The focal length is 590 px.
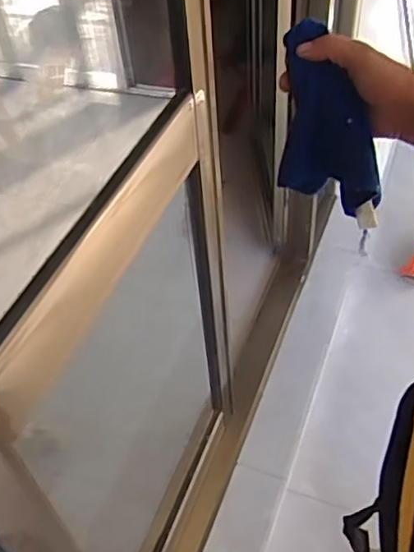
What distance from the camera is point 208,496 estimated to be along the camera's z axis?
4.506 ft

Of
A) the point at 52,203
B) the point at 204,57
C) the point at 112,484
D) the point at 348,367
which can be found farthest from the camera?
the point at 52,203

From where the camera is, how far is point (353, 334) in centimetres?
177.3

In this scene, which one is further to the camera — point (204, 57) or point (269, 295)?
point (269, 295)

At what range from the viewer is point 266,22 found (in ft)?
6.84

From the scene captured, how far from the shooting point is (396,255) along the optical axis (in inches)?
74.52

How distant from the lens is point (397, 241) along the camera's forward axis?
1896mm

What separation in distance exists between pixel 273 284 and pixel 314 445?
512 millimetres

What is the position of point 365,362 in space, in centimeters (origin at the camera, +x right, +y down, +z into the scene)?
(46.2, 25.4, 171.8)

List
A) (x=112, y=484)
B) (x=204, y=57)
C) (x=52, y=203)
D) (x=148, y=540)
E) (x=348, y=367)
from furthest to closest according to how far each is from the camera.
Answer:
(x=52, y=203) > (x=348, y=367) > (x=112, y=484) > (x=148, y=540) > (x=204, y=57)

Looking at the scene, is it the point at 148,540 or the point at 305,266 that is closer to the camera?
the point at 148,540

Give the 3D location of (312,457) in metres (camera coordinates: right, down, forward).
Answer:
(0.271, 0.469, 1.502)

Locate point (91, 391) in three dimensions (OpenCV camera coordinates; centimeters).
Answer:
(-30.4, 30.4, 152.6)

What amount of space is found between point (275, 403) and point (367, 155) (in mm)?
1127

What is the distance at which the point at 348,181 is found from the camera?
1.841ft

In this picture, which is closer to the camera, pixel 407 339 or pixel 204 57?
pixel 204 57

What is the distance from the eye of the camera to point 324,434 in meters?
1.56

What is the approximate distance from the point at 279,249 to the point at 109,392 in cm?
70.3

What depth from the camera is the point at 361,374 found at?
1692 millimetres

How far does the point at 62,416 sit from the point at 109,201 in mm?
960

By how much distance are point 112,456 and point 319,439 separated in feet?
1.78

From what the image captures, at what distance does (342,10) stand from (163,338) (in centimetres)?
103.0

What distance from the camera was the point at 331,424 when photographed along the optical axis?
158.0cm
